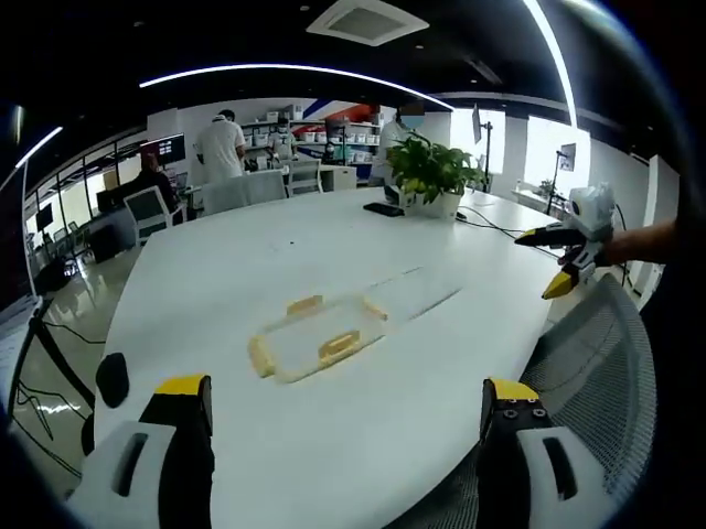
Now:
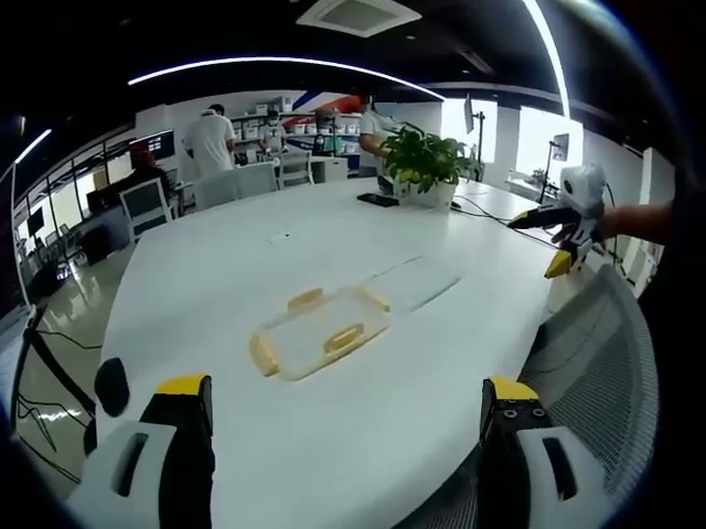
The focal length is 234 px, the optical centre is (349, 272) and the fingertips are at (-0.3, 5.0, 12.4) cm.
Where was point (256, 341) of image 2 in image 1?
[254, 343]
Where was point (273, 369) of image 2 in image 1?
[269, 371]
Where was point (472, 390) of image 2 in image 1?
[469, 399]
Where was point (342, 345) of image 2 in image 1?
[338, 350]
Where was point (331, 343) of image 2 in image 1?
[327, 348]
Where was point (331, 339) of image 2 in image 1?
[327, 345]
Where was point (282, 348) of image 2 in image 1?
[279, 351]
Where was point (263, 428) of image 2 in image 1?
[257, 427]
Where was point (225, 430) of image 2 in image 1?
[225, 428]
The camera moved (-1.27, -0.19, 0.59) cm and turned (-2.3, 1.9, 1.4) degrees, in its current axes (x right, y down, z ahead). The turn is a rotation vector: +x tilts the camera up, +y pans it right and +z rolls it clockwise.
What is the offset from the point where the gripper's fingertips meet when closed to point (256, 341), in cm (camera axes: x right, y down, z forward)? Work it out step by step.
In image 1: (254, 343)
Lens distortion: small
Without the rotation = (254, 343) rotated by (2.3, -1.9, -1.4) degrees = (248, 336)
Parallax in x = 248 - 256 = -8 px, too small to triangulate
Depth ≈ 29.0 cm
Right of the camera ≈ -12.6 cm
Down from the camera ≈ 9.2 cm
Offset = (right, down, depth) - fingertips = (-12.6, 9.2, 29.0) - (-0.3, 5.0, 12.4) = (-12.3, 4.2, 16.6) cm
If I closed now, would that point be between the fingertips? no
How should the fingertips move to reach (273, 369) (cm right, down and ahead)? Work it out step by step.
In image 1: (269, 371)
Lens distortion: too large to triangulate
Depth ≈ 25.4 cm
Right of the camera ≈ -9.2 cm
Down from the camera ≈ 11.7 cm
Offset = (right, down, depth) - fingertips = (-9.2, 11.7, 25.4) - (-0.3, 5.0, 12.4) = (-8.9, 6.7, 13.0) cm
If I closed now, would that point be between the fingertips? no
